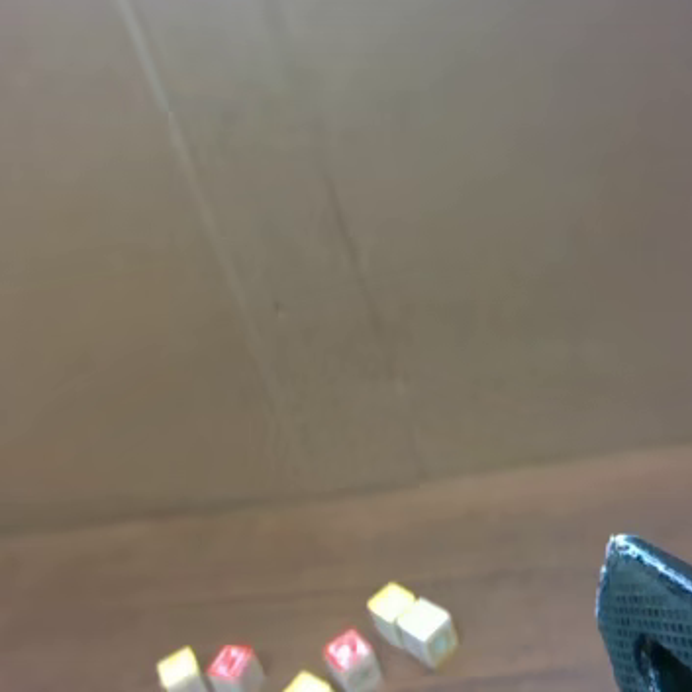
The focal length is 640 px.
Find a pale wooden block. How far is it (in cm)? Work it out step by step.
Position in the image: (432, 640)
Endpoints: (408, 612), (449, 653)
Size in pixels = √((449 - 408)² + (653 - 612)²) = 58 px
Real size ≈ 4.1 cm
Depth = focal length · real size / size in pixels = 640 · 4.1 / 58 = 45.2 cm
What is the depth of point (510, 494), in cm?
63.6
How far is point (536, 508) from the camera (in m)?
0.600
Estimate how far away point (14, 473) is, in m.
0.934
